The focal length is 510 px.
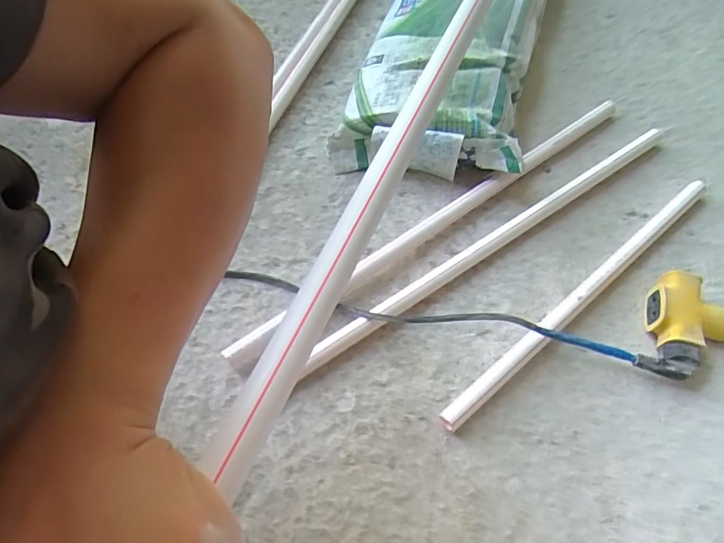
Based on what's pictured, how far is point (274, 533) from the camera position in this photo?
0.444 metres

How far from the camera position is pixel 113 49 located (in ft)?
0.766

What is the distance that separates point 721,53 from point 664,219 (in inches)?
14.34

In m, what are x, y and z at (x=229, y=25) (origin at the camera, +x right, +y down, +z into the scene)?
(-0.074, -0.138, 0.285)

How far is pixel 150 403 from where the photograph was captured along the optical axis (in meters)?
0.211

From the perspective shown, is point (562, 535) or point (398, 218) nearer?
point (562, 535)

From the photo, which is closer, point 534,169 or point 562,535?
point 562,535

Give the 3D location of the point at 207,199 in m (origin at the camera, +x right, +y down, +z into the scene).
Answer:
(-0.073, -0.034, 0.241)

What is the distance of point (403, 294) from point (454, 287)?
6.3 cm

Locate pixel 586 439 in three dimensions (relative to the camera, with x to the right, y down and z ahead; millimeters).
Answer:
(214, 160, 481)

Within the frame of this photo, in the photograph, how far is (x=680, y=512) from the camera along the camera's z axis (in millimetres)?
447

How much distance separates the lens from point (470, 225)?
62.1 cm

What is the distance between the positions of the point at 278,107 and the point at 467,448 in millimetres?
516

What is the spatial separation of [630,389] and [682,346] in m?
0.065

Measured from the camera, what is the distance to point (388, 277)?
23.11 inches

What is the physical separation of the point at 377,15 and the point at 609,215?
51.0cm

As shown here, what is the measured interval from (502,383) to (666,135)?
43.4cm

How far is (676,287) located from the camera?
52.6cm

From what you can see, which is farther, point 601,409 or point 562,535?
point 601,409

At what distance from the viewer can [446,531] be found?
44.3 centimetres

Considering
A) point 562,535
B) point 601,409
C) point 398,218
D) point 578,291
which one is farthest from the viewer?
point 398,218

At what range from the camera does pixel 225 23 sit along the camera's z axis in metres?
0.279

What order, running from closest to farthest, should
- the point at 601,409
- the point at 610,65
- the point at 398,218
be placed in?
the point at 601,409 < the point at 398,218 < the point at 610,65
